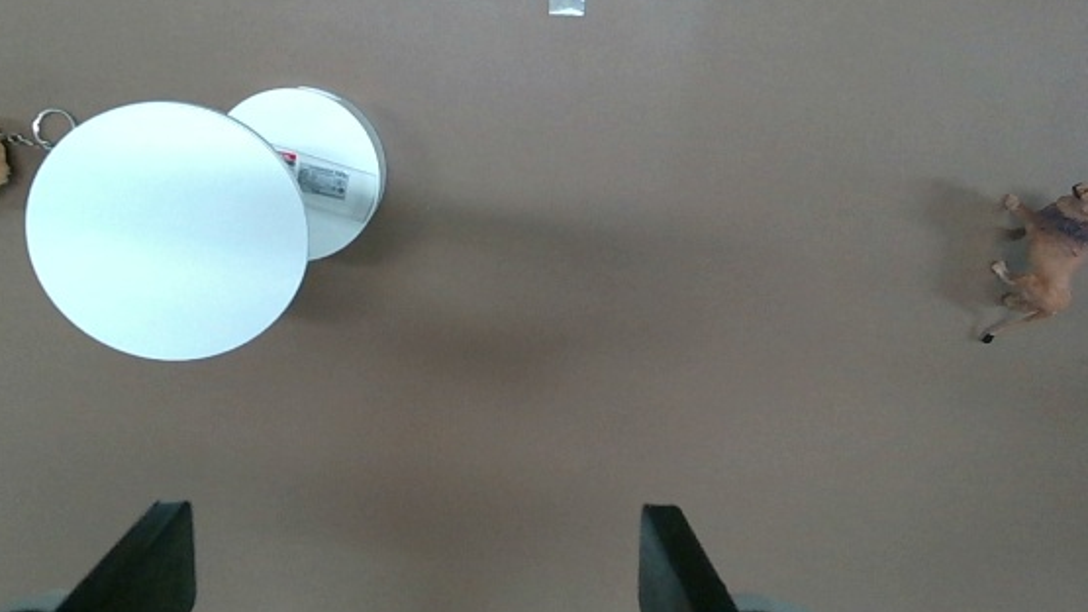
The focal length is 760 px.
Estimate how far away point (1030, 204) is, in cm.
54.6
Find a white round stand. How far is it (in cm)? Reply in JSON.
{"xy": [328, 142], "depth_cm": 50.4}
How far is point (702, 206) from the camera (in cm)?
54.6
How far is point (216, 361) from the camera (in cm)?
57.2
